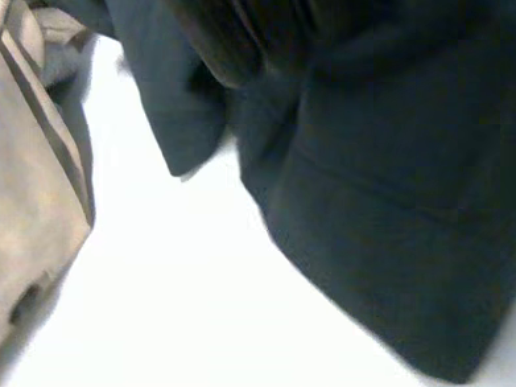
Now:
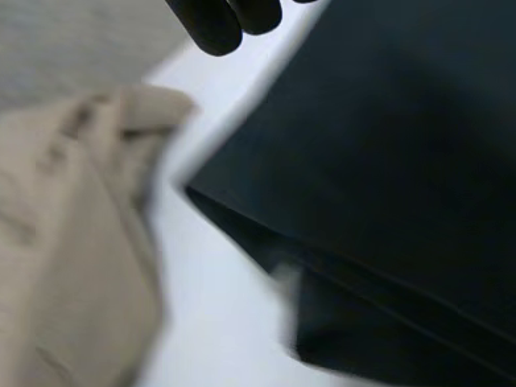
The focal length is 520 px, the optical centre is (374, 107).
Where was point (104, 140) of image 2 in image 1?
out of view
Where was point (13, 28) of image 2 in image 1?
out of view
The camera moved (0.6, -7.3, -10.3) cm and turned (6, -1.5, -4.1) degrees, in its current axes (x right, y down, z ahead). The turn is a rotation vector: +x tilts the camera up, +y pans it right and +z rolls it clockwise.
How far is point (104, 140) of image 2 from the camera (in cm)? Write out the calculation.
Match in image 1: out of view, so can't triangulate
Depth by eye: about 41.0 cm
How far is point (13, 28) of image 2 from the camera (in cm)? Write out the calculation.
Match in image 1: out of view, so can't triangulate
Depth by eye: about 60.0 cm
